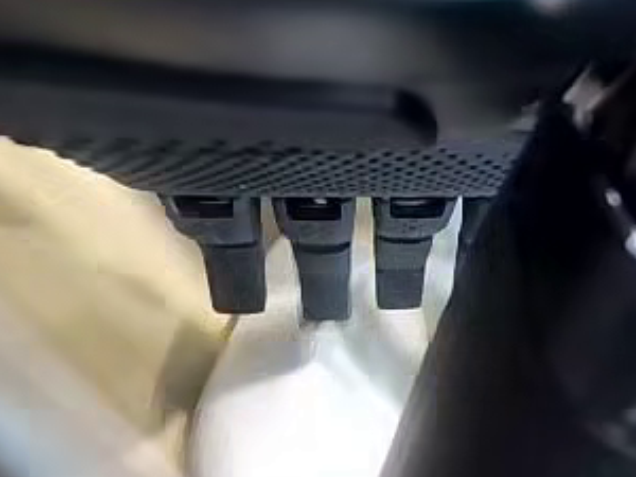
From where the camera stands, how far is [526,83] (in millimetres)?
60

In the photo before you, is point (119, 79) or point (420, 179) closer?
point (119, 79)

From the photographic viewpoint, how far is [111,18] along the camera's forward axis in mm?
59

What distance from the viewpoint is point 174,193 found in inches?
4.07

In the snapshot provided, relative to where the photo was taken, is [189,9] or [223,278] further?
[223,278]

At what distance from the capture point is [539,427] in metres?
0.060

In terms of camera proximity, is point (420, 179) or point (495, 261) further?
point (420, 179)

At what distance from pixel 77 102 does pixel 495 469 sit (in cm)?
5.6

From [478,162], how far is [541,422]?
0.116ft

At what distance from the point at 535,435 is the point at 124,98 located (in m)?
0.052

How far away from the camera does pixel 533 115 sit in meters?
0.064

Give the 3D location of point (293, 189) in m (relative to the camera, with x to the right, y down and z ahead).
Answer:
(-0.004, -0.007, 0.099)

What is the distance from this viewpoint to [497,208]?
0.064 metres

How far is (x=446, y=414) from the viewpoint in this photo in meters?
0.069

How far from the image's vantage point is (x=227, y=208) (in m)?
0.120

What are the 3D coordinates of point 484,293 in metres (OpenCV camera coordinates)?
(0.017, 0.006, 0.064)
